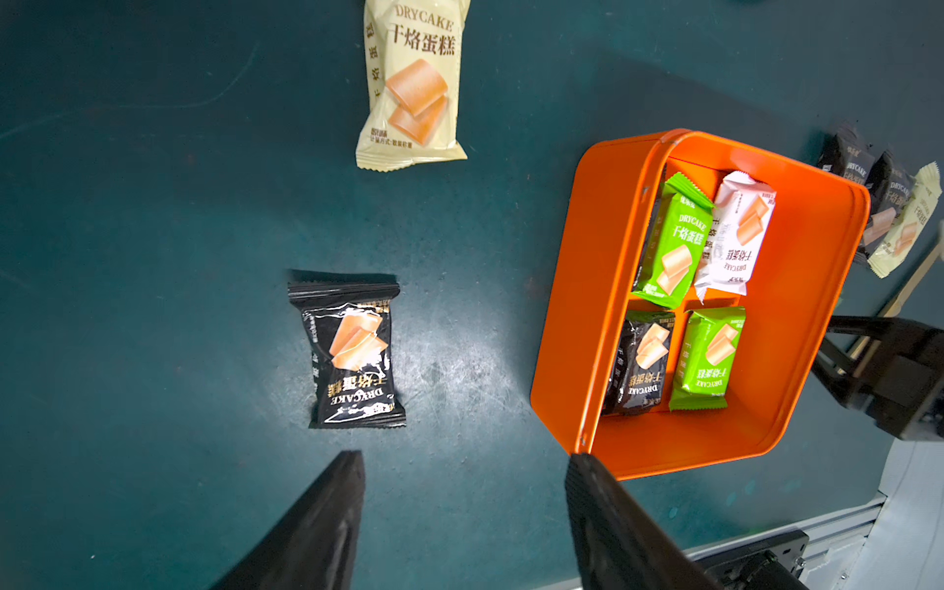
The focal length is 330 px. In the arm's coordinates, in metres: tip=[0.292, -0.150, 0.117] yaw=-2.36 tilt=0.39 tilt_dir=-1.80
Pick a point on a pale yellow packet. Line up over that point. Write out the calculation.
Pale yellow packet: pixel (411, 33)
Where the gripper would land: (407, 332)
Gap right in the picture ≈ 0.006 m
Gap up in the picture ≈ 0.135 m
Picture right, in the arm's axes = (cos(yaw), sin(yaw)) = (cos(-2.36), sin(-2.36)) = (-0.710, -0.704)
Picture up, in the arm's axes = (-sin(yaw), cos(yaw)) = (0.704, -0.710)
Move = gap right * picture right + gap up * picture up = 0.006 * (-0.710, -0.704) + 0.135 * (0.704, -0.710) = (0.091, -0.100) m
Goal = tip + move = (0.292, -0.150) + (0.091, -0.100) = (0.383, -0.250) m
Distance to move = sqrt(0.091^2 + (-0.100)^2) = 0.135 m
Already lined up (within 0.02 m)? 0.135 >= 0.02, so no
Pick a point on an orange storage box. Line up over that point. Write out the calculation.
Orange storage box: pixel (663, 441)
Where the gripper would land: (407, 332)
Gap right in the picture ≈ 0.172 m
Gap up in the picture ≈ -0.088 m
Picture right, in the arm's axes = (cos(yaw), sin(yaw)) = (cos(-2.36), sin(-2.36)) = (-0.710, -0.704)
Picture up, in the arm's axes = (-sin(yaw), cos(yaw)) = (0.704, -0.710)
Move = gap right * picture right + gap up * picture up = 0.172 * (-0.710, -0.704) + (-0.088) * (0.704, -0.710) = (-0.184, -0.059) m
Goal = tip + move = (0.292, -0.150) + (-0.184, -0.059) = (0.108, -0.209) m
Distance to move = sqrt((-0.184)^2 + (-0.059)^2) = 0.193 m
Already lined up (within 0.02 m)? 0.193 >= 0.02, so no
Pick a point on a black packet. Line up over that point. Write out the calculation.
Black packet: pixel (355, 394)
Where the gripper would land: (407, 332)
Gap right in the picture ≈ -0.030 m
Gap up in the picture ≈ -0.023 m
Picture right, in the arm's axes = (cos(yaw), sin(yaw)) = (cos(-2.36), sin(-2.36)) = (-0.710, -0.704)
Picture up, in the arm's axes = (-sin(yaw), cos(yaw)) = (0.704, -0.710)
Move = gap right * picture right + gap up * picture up = -0.030 * (-0.710, -0.704) + (-0.023) * (0.704, -0.710) = (0.005, 0.037) m
Goal = tip + move = (0.292, -0.150) + (0.005, 0.037) = (0.297, -0.113) m
Distance to move = sqrt(0.005^2 + 0.037^2) = 0.037 m
Already lined up (within 0.02 m)? 0.037 >= 0.02, so no
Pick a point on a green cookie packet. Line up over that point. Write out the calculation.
Green cookie packet: pixel (713, 333)
Where the gripper would land: (407, 332)
Gap right in the picture ≈ 0.225 m
Gap up in the picture ≈ -0.023 m
Picture right, in the arm's axes = (cos(yaw), sin(yaw)) = (cos(-2.36), sin(-2.36)) = (-0.710, -0.704)
Picture up, in the arm's axes = (-sin(yaw), cos(yaw)) = (0.704, -0.710)
Move = gap right * picture right + gap up * picture up = 0.225 * (-0.710, -0.704) + (-0.023) * (0.704, -0.710) = (-0.176, -0.142) m
Goal = tip + move = (0.292, -0.150) + (-0.176, -0.142) = (0.116, -0.292) m
Distance to move = sqrt((-0.176)^2 + (-0.142)^2) = 0.226 m
Already lined up (within 0.02 m)? 0.226 >= 0.02, so no
